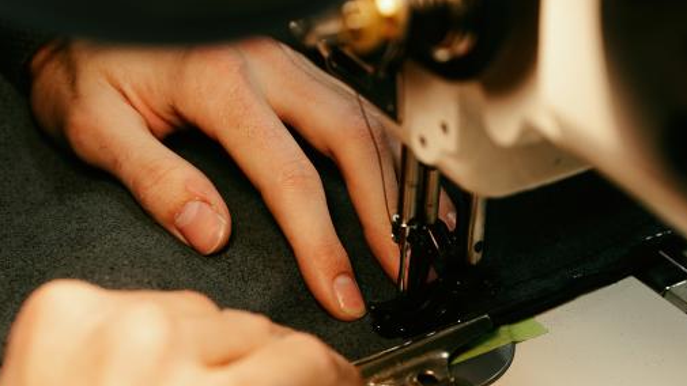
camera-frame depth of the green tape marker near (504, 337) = 0.27 m
